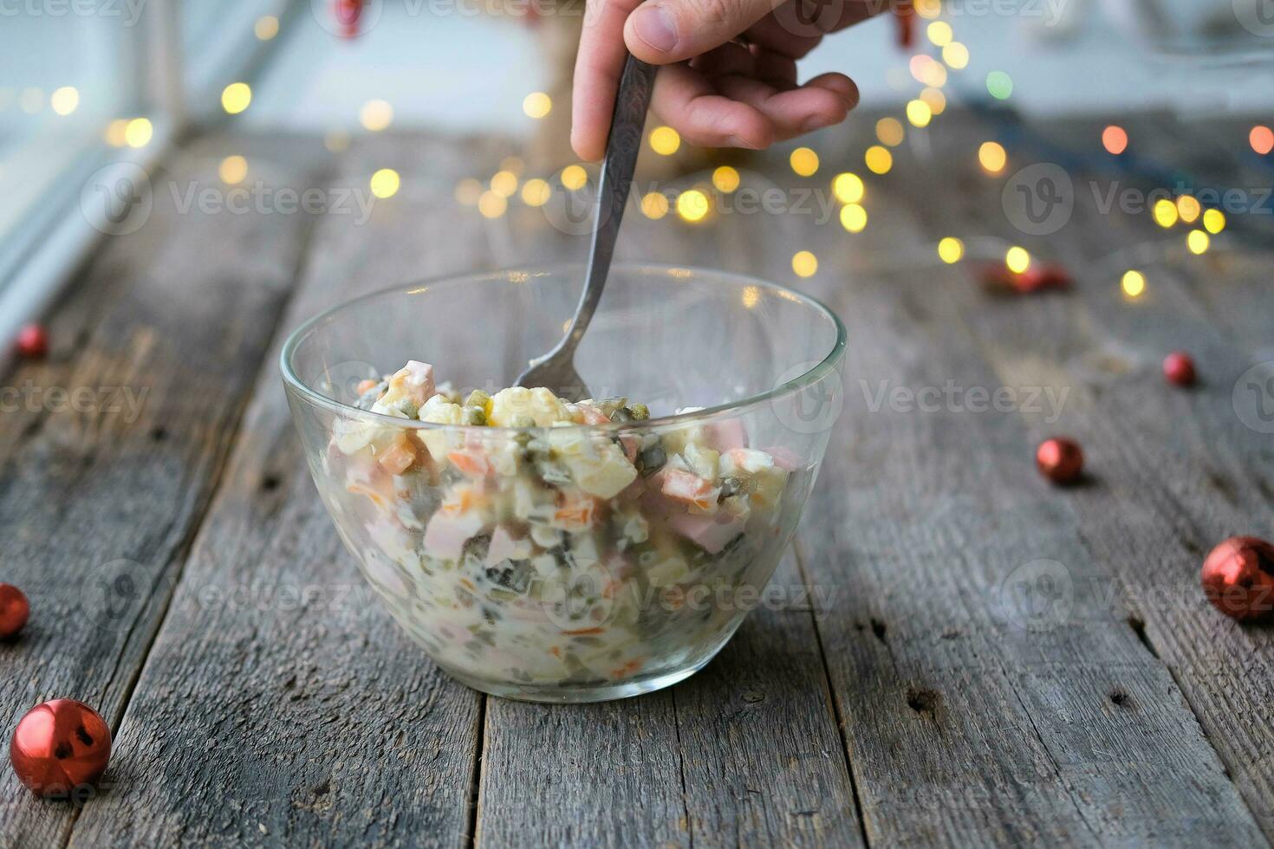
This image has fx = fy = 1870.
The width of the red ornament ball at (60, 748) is 29 mm.
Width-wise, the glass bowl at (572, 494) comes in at 166 mm.
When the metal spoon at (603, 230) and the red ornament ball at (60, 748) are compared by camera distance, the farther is the metal spoon.
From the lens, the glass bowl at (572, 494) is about 576 mm away.
